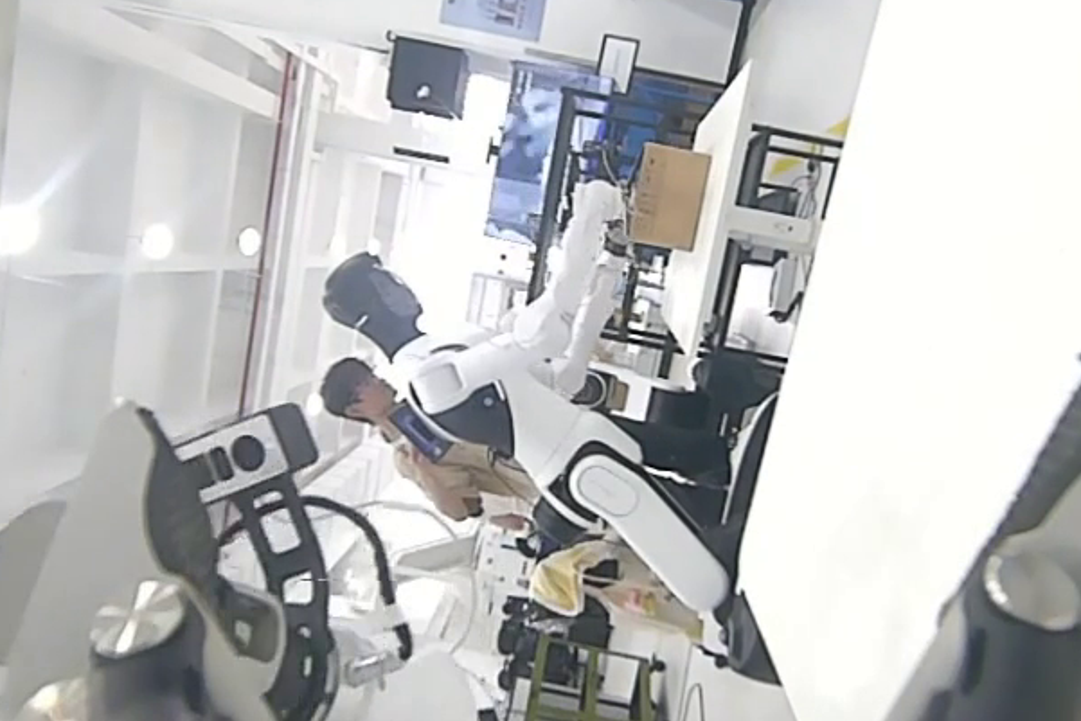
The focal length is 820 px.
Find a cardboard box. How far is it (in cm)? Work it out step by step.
Location: (668, 193)
Edge pixels: (659, 245), (677, 148)
Span in pixels = √((677 - 659)² + (245 - 148)²) = 99 px
Actual span ≈ 22.7 cm
Depth = focal length × actual span / span in pixels = 820 × 22.7 / 99 = 188.0 cm
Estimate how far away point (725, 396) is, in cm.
295.7
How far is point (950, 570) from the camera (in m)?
0.350
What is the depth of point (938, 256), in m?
0.424
